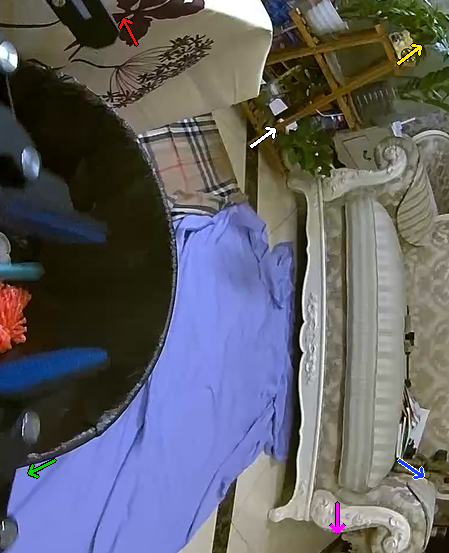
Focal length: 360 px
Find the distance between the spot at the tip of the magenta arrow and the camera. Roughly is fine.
116 centimetres
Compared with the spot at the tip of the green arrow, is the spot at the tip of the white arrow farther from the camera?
yes
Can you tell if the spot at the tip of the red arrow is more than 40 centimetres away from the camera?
no
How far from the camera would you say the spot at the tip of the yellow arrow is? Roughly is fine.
106 centimetres
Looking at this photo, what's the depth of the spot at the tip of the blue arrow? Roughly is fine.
133 centimetres
